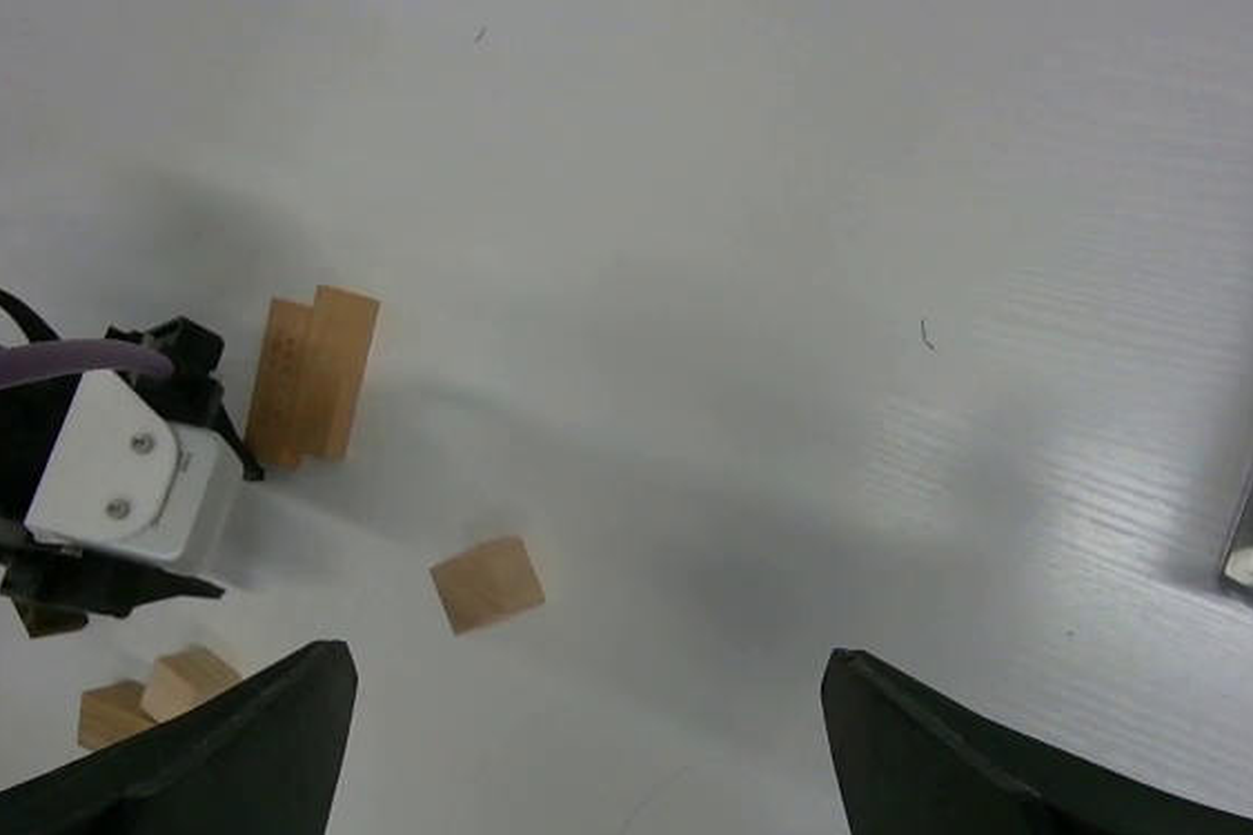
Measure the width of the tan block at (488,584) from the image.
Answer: ~4.0 centimeters.
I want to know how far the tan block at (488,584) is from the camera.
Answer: ~34.3 centimeters.
